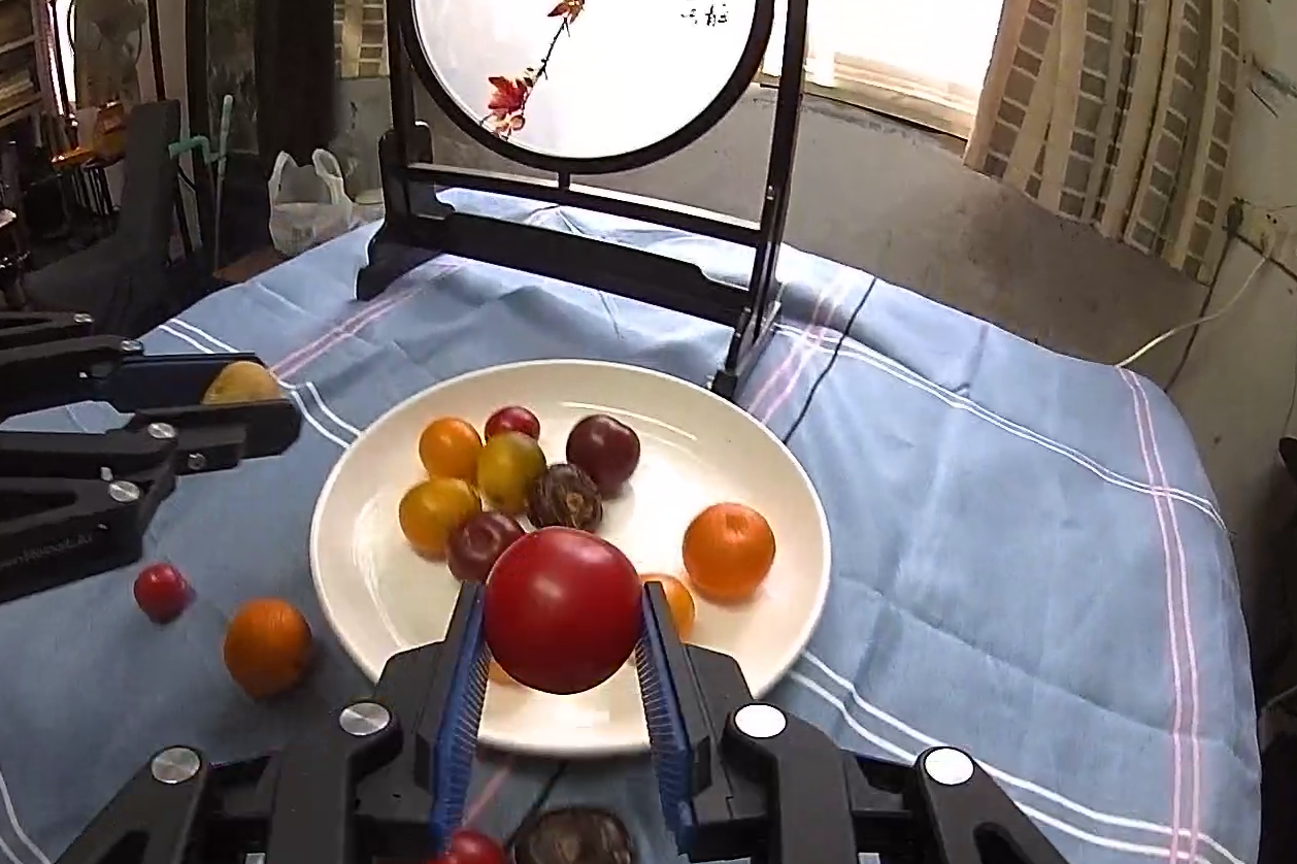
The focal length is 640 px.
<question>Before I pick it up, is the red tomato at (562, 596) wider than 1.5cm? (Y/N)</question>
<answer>Y</answer>
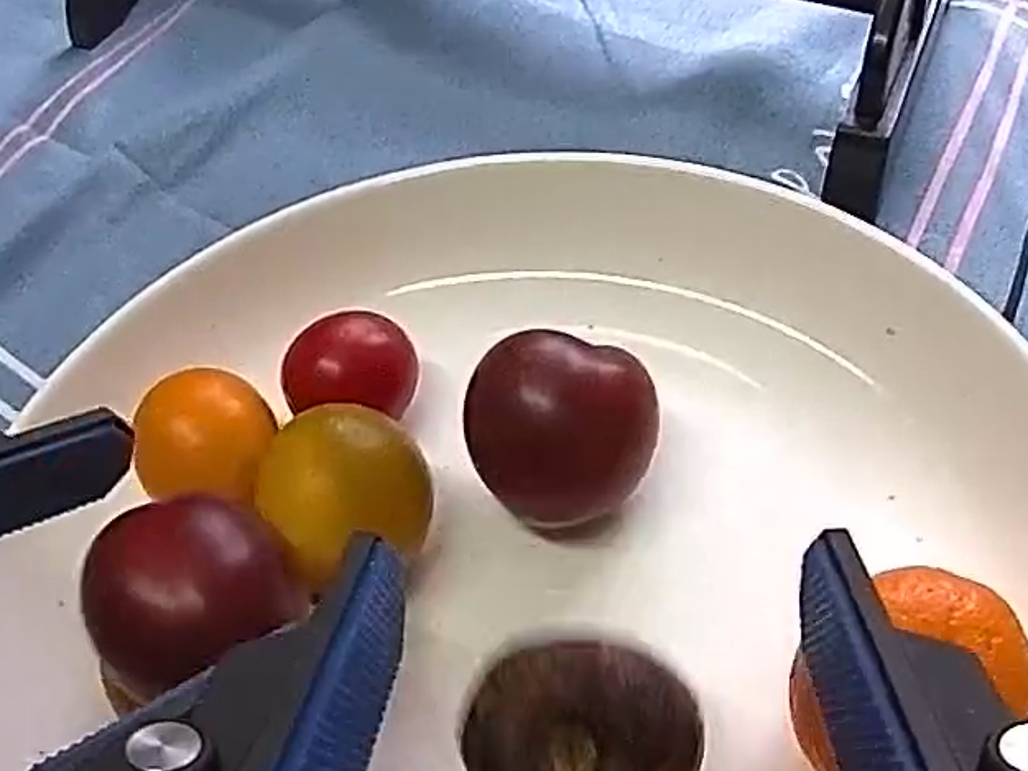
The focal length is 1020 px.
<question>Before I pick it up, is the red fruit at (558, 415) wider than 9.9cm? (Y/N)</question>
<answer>N</answer>
